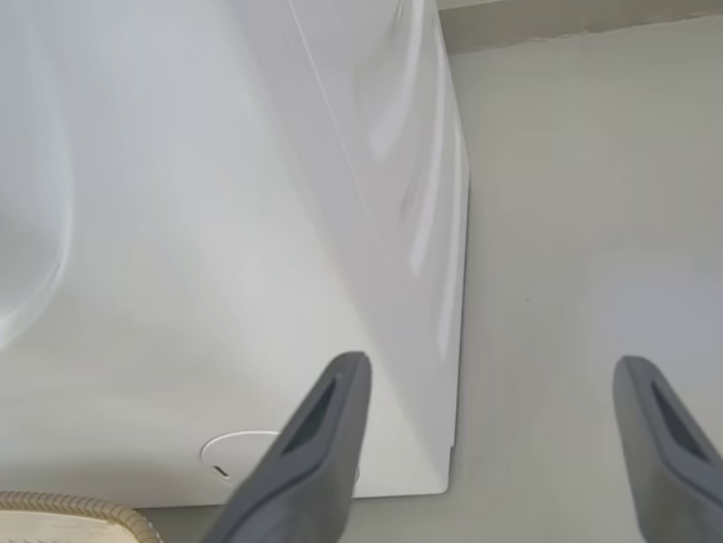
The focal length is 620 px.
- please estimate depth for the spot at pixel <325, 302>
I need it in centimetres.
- About 29.4 centimetres
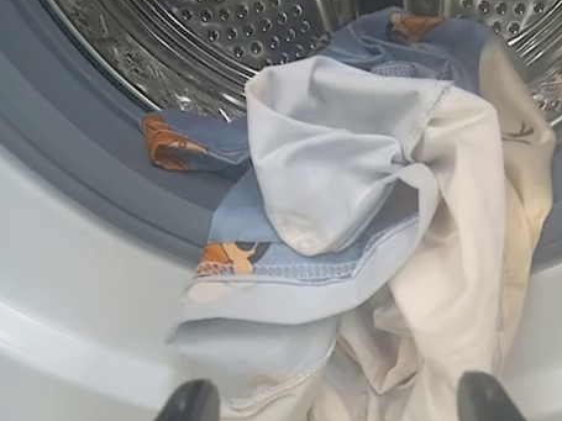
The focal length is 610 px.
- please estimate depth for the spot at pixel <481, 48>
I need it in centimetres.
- About 30.9 centimetres
